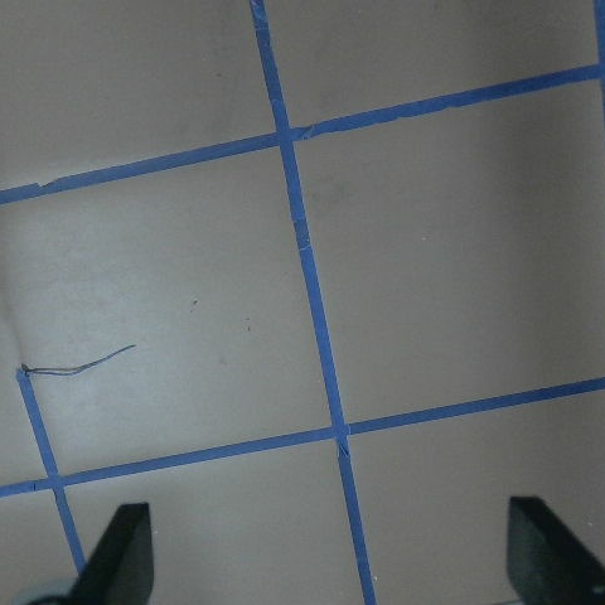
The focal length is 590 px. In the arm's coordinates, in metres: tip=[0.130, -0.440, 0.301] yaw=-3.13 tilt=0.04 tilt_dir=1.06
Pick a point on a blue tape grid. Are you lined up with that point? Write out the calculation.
Blue tape grid: at (314, 290)
Where the gripper would land: (307, 316)
Gap right in the image ≈ 0.005 m
Gap up in the image ≈ 0.021 m
Image right, in the arm's axes = (cos(yaw), sin(yaw)) = (cos(-3.13), sin(-3.13)) = (-1.000, -0.012)
Image up, in the arm's axes = (-sin(yaw), cos(yaw)) = (0.012, -1.000)
Move = gap right * image right + gap up * image up = 0.005 * (-1.000, -0.012) + 0.021 * (0.012, -1.000) = (-0.005, -0.021) m
Goal = tip + move = (0.130, -0.440) + (-0.005, -0.021) = (0.125, -0.461) m
Length of the move = sqrt((-0.005)^2 + (-0.021)^2) = 0.022 m
Lined up (within 0.02 m)? 0.022 >= 0.02, so no
